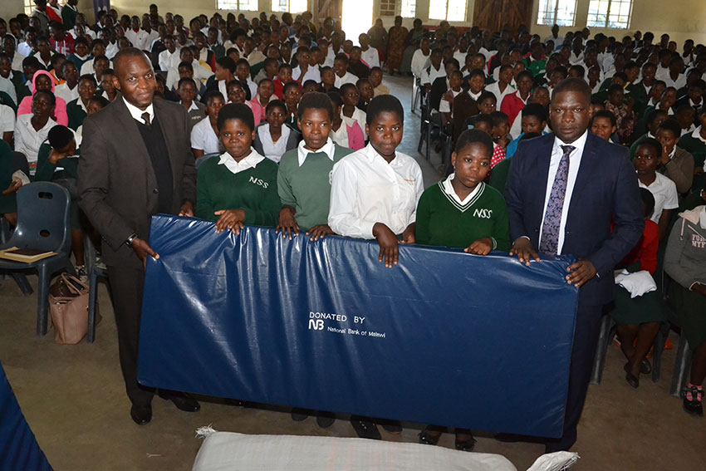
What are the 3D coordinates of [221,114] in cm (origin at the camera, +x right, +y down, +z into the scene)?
(-75, -69, 376)

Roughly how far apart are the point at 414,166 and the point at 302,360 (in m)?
1.17

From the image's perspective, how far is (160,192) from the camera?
3.59 metres

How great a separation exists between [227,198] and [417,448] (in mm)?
1977

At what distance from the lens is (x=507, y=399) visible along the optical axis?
3.14 meters

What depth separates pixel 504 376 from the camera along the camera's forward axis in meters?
3.11

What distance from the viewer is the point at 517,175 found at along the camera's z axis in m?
3.39

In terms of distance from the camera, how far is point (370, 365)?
320cm

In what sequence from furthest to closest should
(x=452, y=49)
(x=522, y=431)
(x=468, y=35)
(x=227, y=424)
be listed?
(x=468, y=35)
(x=452, y=49)
(x=227, y=424)
(x=522, y=431)

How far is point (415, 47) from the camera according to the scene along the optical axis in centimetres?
1927

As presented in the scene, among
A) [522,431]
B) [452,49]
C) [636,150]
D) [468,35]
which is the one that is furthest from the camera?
[468,35]

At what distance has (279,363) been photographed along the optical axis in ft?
10.7

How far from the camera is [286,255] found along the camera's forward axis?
3.20 meters

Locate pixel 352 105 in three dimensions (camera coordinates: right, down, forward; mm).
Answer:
(-5, -1481, 7551)

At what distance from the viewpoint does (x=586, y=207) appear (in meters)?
3.16

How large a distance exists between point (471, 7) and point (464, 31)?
957mm

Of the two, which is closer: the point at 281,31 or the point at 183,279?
the point at 183,279

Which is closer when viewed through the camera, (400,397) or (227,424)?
(400,397)

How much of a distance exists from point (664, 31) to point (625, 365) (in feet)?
74.6

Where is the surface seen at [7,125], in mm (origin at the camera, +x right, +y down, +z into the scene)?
(-3924, -1256, 7512)

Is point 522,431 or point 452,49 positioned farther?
point 452,49

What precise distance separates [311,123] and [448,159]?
551 cm

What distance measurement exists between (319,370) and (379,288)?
0.52 meters
